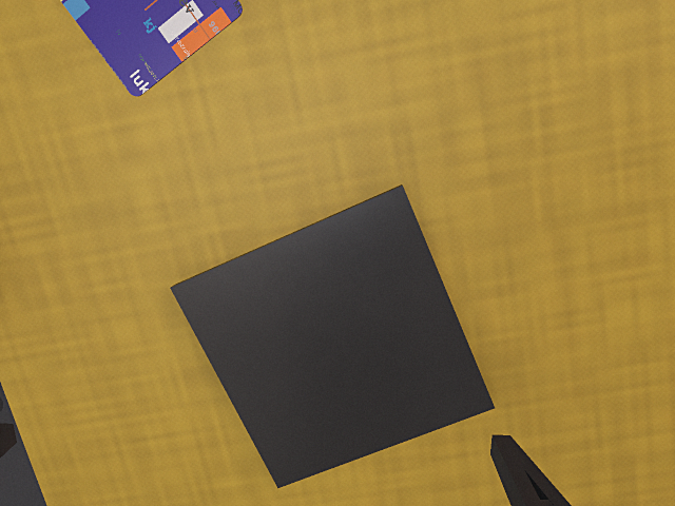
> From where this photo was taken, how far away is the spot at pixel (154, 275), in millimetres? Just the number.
192
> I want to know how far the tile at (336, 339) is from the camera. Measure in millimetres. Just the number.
190
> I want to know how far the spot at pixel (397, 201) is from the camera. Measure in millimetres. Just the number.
177
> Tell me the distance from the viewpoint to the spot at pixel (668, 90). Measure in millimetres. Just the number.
170
